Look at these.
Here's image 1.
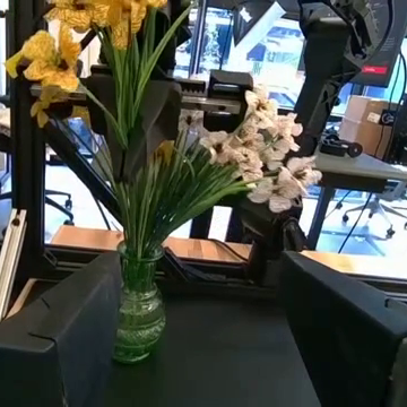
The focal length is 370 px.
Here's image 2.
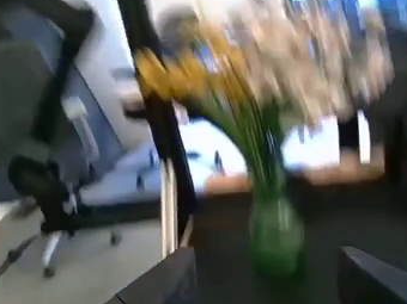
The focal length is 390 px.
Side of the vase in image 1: left.
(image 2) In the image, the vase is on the right.
